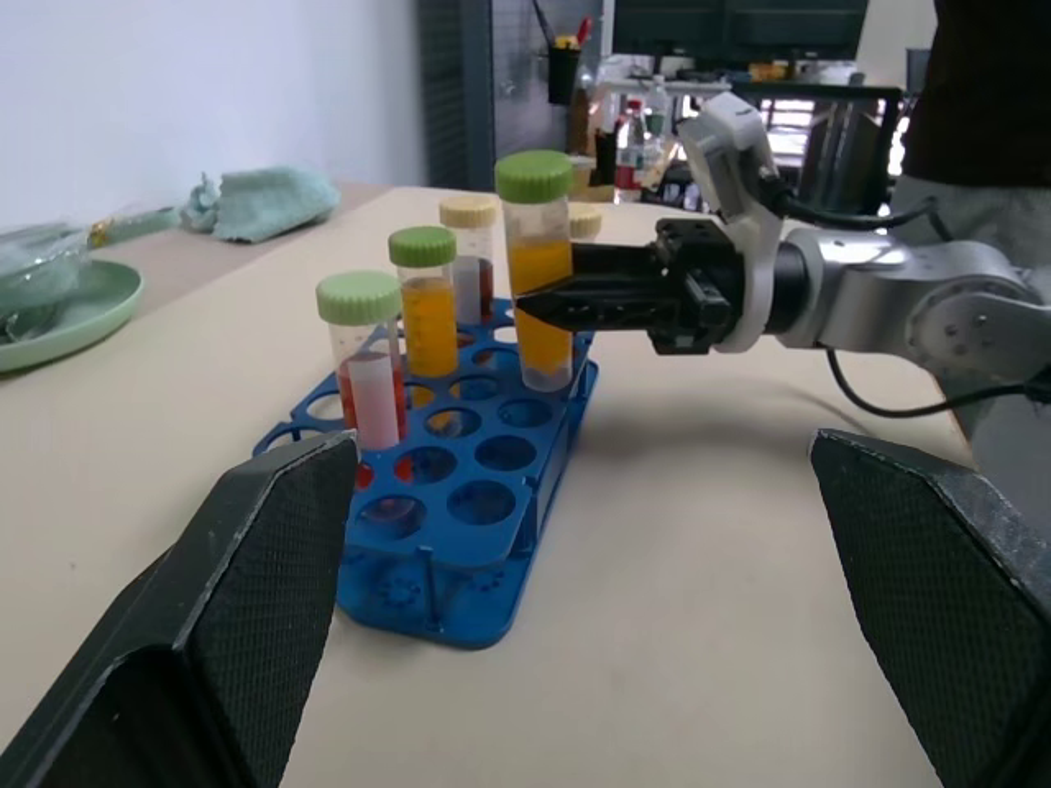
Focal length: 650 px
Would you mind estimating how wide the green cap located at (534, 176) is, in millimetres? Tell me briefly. The breadth of the green cap located at (534, 176) is about 32 millimeters.
